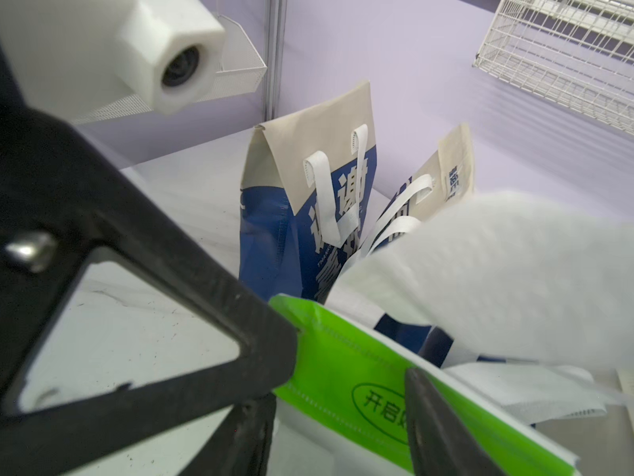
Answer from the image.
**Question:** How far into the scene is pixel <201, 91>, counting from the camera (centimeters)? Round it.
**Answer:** 11 centimeters

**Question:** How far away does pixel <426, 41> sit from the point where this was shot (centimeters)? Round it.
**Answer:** 46 centimeters

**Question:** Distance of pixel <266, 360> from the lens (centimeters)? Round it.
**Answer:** 8 centimeters

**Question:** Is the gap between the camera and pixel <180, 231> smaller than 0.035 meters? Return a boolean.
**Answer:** False

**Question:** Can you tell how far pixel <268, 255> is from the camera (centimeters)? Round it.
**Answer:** 36 centimeters

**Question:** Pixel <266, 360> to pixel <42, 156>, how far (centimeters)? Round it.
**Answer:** 6 centimeters

